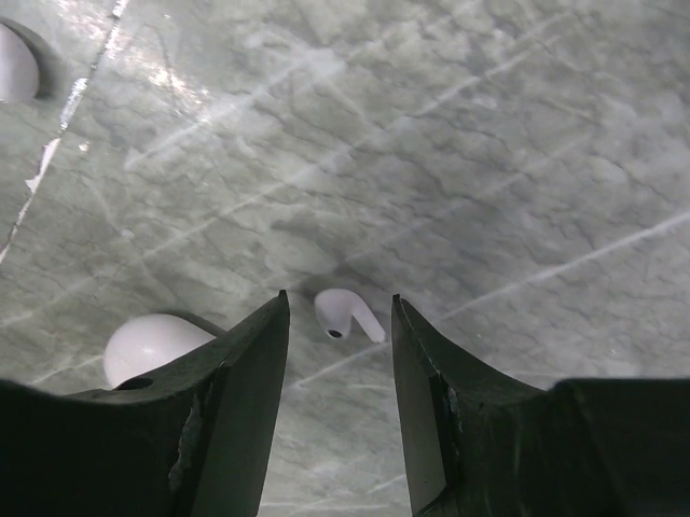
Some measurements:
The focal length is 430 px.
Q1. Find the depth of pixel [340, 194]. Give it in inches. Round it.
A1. About 6in.

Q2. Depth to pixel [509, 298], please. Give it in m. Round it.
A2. I'd say 0.16m.

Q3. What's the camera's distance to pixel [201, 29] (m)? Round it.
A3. Its depth is about 0.12m.

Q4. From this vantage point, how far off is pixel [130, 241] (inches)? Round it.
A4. Looks like 6in.

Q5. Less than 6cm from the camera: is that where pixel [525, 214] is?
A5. No.

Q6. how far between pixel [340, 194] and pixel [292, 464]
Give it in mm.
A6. Looks like 138mm.

